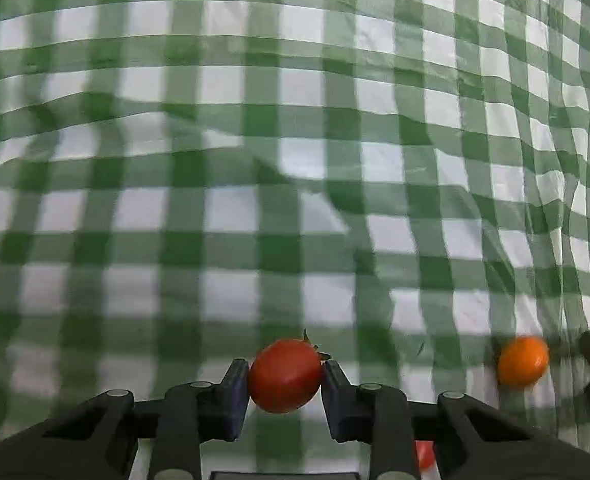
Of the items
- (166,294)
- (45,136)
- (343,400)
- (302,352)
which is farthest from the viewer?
(45,136)

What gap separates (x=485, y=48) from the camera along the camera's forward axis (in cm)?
29.0

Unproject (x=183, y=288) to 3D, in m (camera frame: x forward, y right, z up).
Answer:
(0.219, -0.067, -0.028)

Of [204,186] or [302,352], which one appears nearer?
[302,352]

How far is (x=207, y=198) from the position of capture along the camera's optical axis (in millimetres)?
242

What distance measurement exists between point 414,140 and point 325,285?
5.56 inches

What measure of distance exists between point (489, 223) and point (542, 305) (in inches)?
3.20

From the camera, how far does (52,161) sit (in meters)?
0.239

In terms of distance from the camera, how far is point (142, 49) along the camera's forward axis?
0.824 ft

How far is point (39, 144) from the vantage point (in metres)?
0.240

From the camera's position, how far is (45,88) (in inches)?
9.25

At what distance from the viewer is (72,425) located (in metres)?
0.069

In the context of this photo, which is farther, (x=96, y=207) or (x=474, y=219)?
(x=474, y=219)

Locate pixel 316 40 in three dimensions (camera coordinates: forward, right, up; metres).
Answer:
(0.275, 0.018, 0.162)

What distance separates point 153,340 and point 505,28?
402 millimetres

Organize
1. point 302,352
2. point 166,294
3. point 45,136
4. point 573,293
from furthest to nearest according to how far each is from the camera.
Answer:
point 573,293 > point 45,136 > point 166,294 > point 302,352

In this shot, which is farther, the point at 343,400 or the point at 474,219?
the point at 474,219

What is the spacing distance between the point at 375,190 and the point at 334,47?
0.404ft

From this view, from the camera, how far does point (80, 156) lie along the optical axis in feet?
0.799

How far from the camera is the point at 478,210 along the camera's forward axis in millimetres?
280

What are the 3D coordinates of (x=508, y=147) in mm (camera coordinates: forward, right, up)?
(293, 189, 86)

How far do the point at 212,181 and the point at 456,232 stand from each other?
0.598 feet

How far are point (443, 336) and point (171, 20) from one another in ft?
1.009
